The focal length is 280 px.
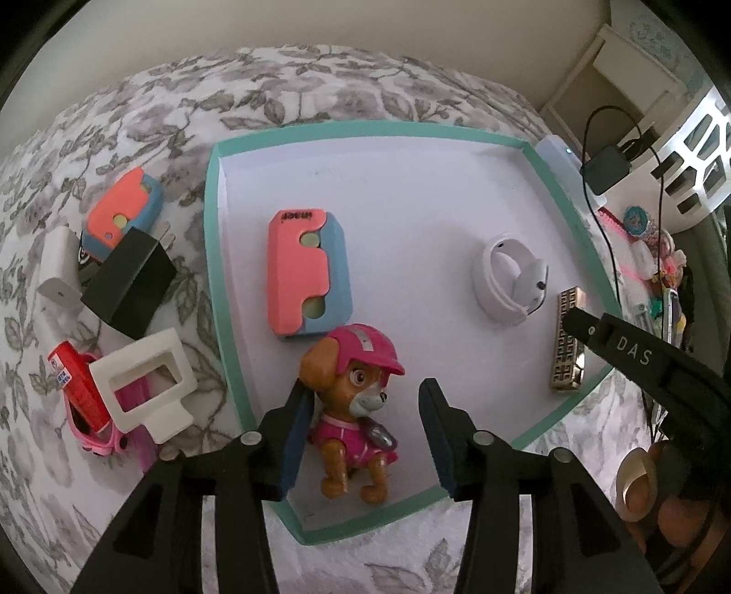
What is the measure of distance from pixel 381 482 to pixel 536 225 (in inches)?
9.48

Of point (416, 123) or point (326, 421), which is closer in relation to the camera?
point (326, 421)

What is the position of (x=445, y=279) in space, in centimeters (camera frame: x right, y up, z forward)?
(5.2, 2.2, 17.3)

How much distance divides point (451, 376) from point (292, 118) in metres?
0.24

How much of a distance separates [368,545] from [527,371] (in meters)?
0.15

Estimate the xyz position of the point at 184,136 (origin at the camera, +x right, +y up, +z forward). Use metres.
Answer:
(-0.157, 0.155, 0.171)

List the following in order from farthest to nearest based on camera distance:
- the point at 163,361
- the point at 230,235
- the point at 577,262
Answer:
the point at 577,262 → the point at 230,235 → the point at 163,361

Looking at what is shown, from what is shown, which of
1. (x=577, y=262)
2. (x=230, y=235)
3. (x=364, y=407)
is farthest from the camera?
(x=577, y=262)

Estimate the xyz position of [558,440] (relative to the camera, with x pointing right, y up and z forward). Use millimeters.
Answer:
(146, -96, 159)

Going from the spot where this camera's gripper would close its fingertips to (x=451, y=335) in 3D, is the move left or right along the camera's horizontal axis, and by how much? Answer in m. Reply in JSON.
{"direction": "right", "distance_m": 0.053}

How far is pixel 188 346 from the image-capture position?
0.13m

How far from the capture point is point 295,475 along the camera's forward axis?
0.08m

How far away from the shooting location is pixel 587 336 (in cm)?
13.1

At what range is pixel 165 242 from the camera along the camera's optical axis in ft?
0.45

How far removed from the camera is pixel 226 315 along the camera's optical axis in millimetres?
121

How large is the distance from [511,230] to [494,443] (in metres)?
0.19

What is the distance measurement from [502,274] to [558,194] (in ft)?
0.42

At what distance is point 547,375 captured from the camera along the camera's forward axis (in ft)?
0.56

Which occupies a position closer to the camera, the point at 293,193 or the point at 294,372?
the point at 294,372

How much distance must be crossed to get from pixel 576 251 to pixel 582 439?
0.17 metres

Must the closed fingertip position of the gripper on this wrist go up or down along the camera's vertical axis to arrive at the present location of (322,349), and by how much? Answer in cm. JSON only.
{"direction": "up", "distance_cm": 2.1}

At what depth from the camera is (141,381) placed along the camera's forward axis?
0.11 meters

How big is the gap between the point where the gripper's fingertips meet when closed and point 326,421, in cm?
2.8

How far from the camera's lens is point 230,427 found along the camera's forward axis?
0.13 m

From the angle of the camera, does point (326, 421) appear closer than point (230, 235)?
Yes

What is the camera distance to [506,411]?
0.15m

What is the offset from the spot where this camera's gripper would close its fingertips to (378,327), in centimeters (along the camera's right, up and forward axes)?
(0.8, 2.7, 2.4)
